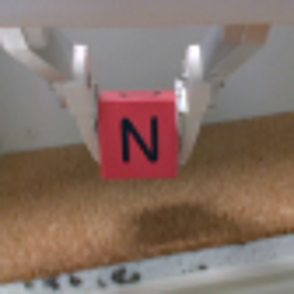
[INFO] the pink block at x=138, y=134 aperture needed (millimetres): 35
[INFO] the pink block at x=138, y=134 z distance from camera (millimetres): 168
